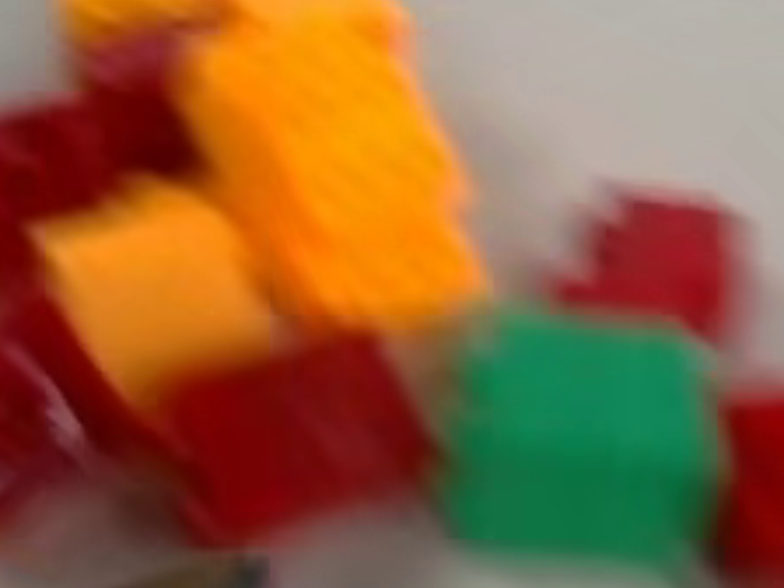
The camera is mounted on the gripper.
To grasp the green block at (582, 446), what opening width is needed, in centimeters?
About 4.4 centimeters.
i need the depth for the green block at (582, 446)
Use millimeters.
About 224 millimeters.
